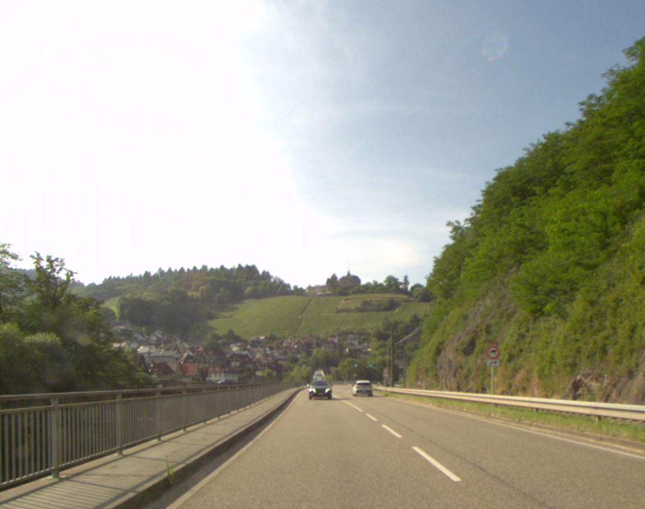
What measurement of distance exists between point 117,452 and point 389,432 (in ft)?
27.2

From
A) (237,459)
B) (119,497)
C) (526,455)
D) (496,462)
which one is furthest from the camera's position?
(237,459)

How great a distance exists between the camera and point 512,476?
767cm

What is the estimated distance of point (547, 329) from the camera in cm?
3625

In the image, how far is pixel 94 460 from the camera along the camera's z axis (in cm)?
793

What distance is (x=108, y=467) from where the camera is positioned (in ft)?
27.8

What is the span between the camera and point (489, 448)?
35.8 ft

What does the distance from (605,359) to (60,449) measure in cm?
2866

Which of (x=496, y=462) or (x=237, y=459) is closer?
(x=496, y=462)

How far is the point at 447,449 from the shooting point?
35.2 feet

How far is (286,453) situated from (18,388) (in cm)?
4437

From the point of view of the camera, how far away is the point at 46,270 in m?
67.9

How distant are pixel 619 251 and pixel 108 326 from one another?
230 ft

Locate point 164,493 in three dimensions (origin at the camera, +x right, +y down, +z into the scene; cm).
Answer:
(-229, 339, 680)

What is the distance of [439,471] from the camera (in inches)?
324

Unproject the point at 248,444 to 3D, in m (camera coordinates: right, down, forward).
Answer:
(-2.01, 5.09, 13.11)

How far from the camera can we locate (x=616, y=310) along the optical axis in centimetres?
2853

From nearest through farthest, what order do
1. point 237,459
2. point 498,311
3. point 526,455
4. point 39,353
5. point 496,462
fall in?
point 496,462, point 526,455, point 237,459, point 498,311, point 39,353

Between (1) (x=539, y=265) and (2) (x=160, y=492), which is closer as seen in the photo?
(2) (x=160, y=492)

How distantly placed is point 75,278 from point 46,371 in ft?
81.5

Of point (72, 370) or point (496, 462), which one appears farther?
point (72, 370)

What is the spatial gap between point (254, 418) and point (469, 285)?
45903mm

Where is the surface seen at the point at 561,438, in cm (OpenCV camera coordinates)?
(615, 465, 1223)
